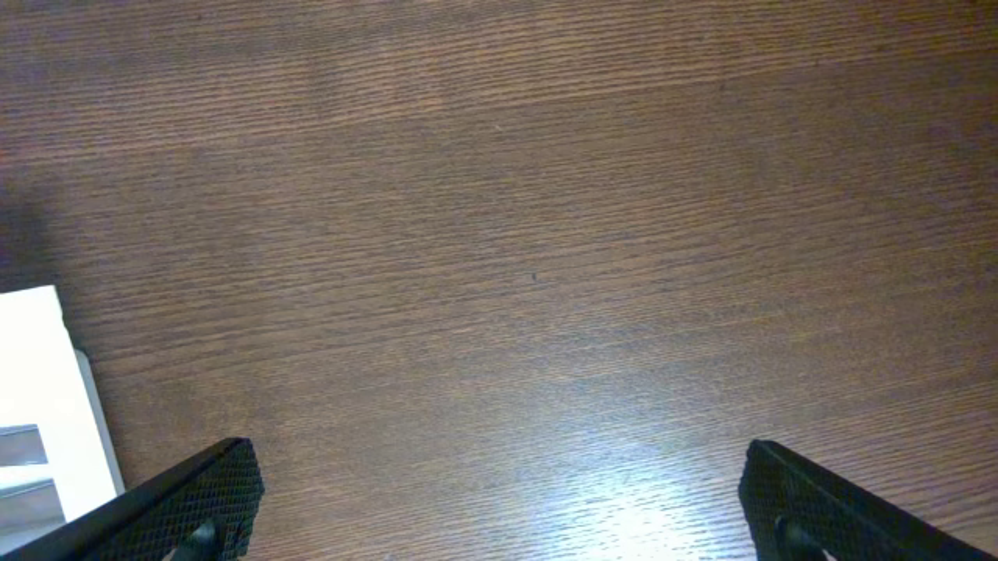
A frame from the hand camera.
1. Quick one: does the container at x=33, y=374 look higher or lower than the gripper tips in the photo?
The container at x=33, y=374 is higher in the photo.
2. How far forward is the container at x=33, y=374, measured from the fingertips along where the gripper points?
Roughly 7.5 cm.
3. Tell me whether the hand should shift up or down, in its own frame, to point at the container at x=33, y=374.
You'd move down.
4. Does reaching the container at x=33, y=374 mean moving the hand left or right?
Pretty sure it's left.
